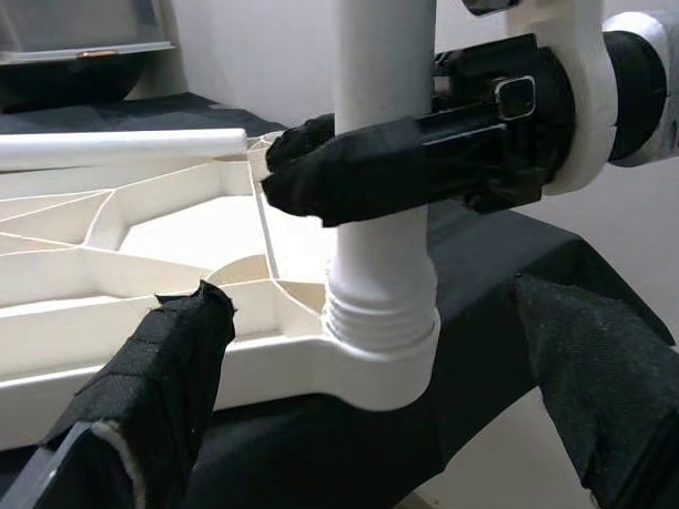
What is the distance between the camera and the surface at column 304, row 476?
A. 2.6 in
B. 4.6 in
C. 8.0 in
C
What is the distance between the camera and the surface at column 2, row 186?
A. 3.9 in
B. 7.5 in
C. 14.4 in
C
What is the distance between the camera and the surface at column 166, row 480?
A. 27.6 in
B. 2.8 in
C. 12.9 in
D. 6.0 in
B
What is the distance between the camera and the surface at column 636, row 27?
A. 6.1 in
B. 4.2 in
A
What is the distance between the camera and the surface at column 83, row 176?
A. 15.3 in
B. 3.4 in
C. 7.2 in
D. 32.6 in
A
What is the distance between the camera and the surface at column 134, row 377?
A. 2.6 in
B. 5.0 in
A
